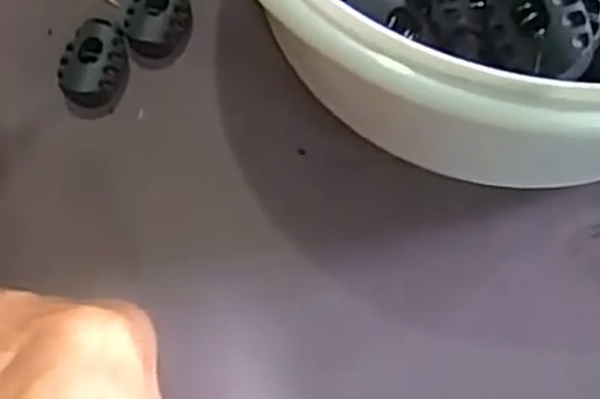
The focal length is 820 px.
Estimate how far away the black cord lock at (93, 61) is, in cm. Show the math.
Endpoints: (94, 17), (94, 116)
Physical span ≈ 2.8 cm
Apparent span = 116 - 17 = 99 px
Depth = focal length · physical span / apparent span = 820 · 2.8 / 99 = 23.2 cm
